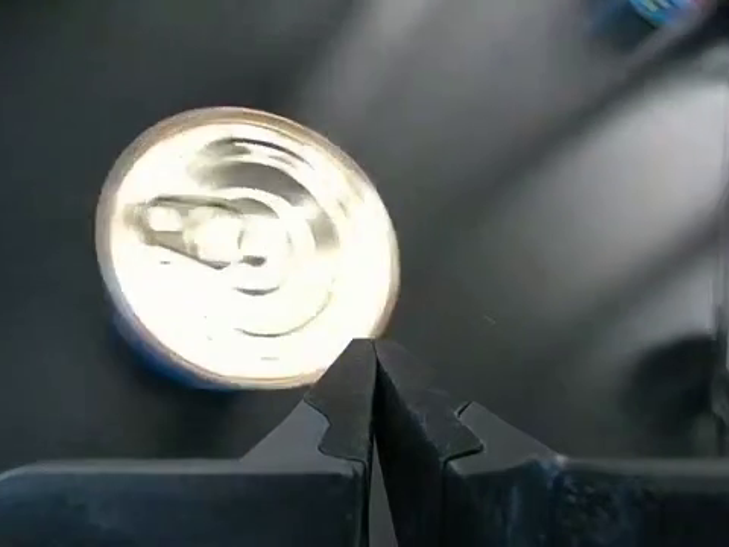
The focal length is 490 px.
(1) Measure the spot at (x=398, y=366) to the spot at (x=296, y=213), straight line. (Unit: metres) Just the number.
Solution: 0.064
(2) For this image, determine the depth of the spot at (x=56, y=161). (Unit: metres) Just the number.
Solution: 0.157
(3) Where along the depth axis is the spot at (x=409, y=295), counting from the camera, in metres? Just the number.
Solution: 0.214
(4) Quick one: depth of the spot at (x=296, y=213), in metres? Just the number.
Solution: 0.137
